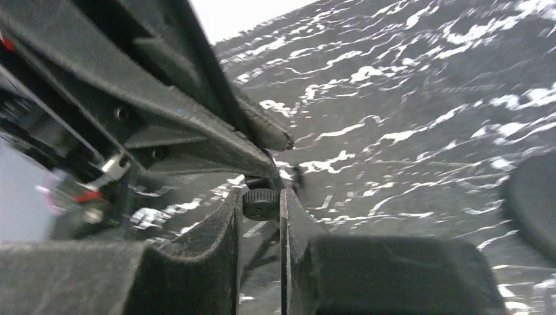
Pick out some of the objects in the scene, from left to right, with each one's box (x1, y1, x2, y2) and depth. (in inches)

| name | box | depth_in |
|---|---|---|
| black round object | [243, 188, 280, 221] | 5.6 |
| black round object | [503, 152, 556, 259] | 9.5 |

